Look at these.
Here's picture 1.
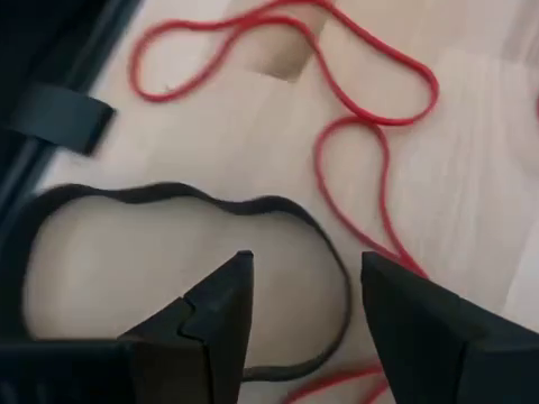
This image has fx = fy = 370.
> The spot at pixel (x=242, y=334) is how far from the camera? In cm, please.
8.7
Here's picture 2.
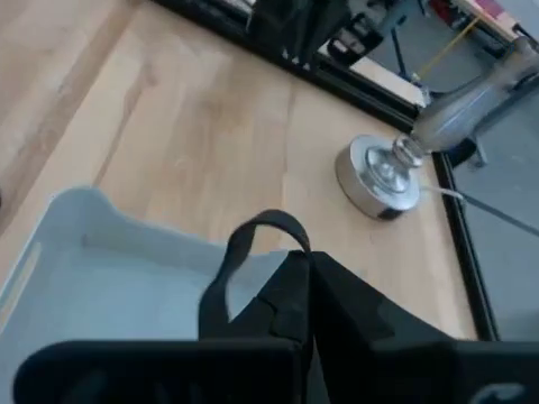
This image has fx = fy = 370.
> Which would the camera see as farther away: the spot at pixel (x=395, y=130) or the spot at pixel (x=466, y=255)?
spot at pixel (x=395, y=130)
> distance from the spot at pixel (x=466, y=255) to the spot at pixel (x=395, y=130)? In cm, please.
24.1
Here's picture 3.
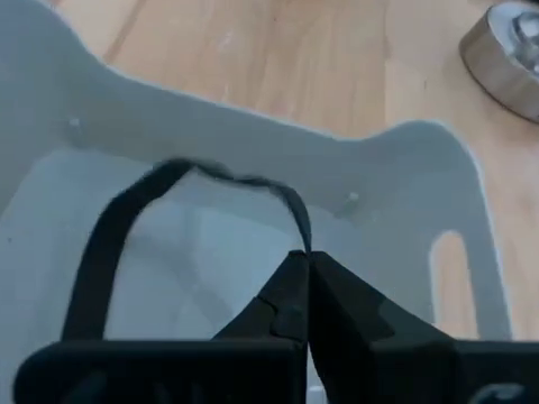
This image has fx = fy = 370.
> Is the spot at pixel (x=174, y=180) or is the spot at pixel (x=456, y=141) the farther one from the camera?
spot at pixel (x=174, y=180)
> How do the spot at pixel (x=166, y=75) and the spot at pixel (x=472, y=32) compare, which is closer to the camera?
spot at pixel (x=166, y=75)
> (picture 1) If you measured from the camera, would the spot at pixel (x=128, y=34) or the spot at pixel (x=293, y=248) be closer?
spot at pixel (x=293, y=248)
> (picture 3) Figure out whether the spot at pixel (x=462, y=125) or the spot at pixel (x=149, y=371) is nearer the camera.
spot at pixel (x=149, y=371)
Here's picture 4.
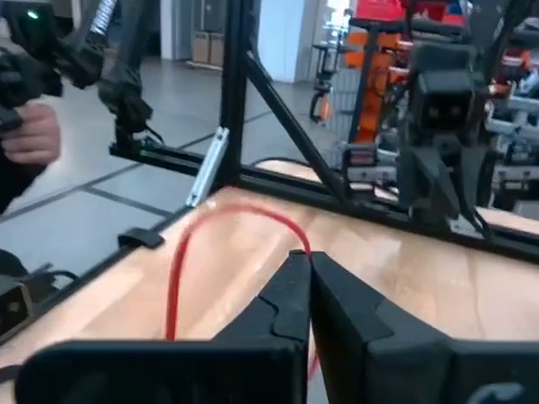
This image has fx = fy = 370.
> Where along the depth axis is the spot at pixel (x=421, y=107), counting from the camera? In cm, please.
36.2
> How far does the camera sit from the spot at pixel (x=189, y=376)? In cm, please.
3.4
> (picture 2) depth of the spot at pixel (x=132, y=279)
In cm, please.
29.8
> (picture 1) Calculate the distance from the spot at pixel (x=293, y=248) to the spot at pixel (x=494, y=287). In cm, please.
6.5
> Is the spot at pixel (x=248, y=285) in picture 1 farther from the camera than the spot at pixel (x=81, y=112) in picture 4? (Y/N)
N.
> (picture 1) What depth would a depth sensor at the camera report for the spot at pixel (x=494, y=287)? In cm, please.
11.2
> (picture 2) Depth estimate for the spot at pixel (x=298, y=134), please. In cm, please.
50.4
